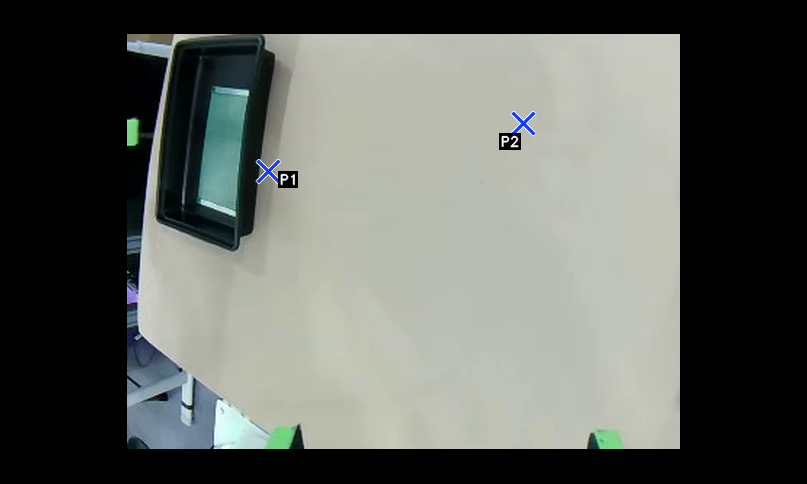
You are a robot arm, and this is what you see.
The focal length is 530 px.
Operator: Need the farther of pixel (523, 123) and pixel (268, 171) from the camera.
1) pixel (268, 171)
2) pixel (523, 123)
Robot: 1) pixel (268, 171)
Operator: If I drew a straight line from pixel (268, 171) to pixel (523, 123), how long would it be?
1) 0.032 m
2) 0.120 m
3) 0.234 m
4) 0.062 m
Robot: 3) 0.234 m
